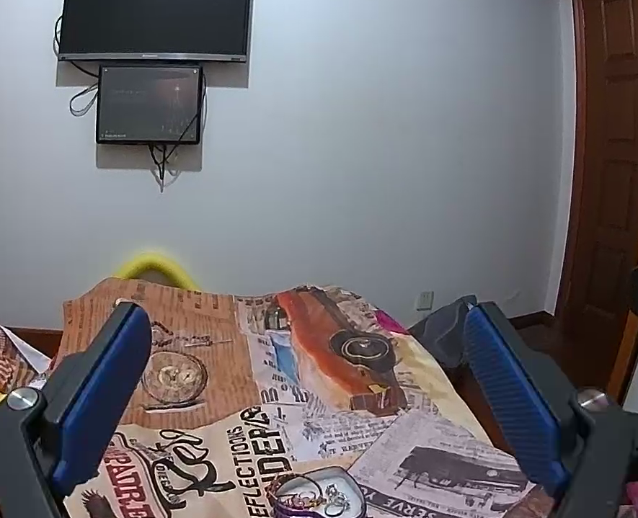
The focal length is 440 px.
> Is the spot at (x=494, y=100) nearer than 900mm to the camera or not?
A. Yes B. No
B
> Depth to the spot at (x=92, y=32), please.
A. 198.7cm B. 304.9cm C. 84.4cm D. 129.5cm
D
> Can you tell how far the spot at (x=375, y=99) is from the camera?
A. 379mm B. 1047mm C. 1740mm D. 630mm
C
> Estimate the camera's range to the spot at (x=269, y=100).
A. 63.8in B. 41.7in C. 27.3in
A
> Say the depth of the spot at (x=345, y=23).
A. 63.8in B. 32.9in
A
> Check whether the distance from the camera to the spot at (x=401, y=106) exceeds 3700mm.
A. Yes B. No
B
